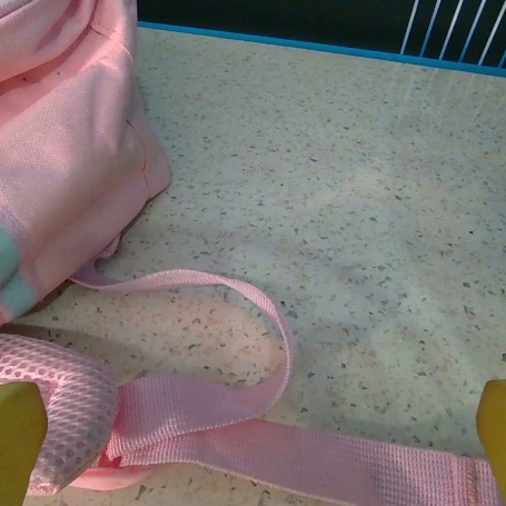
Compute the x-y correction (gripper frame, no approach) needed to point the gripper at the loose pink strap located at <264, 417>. It's 0.002 m to the right and 0.061 m down.
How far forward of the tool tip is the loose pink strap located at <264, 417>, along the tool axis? Looks like 0.052 m.
